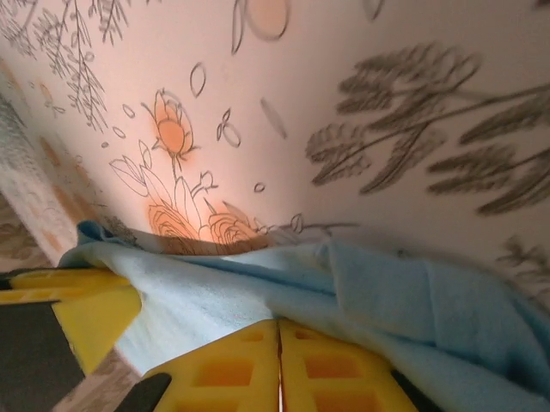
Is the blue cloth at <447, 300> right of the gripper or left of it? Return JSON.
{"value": "right"}

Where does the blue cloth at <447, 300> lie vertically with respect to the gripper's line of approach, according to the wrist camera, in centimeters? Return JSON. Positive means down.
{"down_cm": -3.2}

